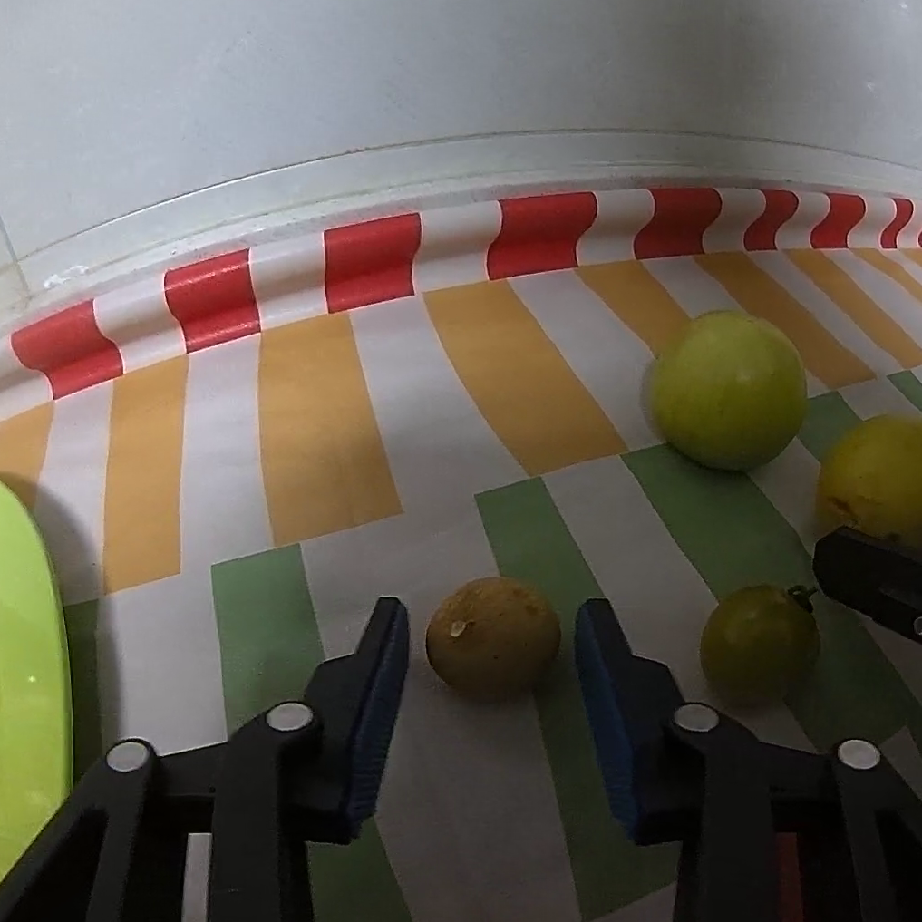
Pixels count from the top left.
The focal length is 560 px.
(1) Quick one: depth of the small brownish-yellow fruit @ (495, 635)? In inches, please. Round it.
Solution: About 4 in.
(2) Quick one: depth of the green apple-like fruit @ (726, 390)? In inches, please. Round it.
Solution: About 6 in.
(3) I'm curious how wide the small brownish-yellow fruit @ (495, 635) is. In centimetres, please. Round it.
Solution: About 3 cm.
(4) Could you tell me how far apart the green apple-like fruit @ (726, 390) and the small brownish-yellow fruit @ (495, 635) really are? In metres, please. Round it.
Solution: About 0.09 m.
